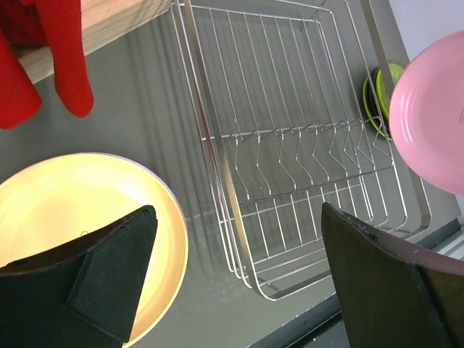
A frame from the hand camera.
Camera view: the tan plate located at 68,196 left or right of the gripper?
Left.

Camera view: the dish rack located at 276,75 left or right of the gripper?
Right.

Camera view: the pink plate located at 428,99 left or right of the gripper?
Right.

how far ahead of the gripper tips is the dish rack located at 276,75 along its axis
Estimated 34.9 cm.

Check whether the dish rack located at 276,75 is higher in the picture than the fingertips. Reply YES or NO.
YES.

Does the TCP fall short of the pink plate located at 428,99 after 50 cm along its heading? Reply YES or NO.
NO

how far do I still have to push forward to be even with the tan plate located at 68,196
9.1 cm.

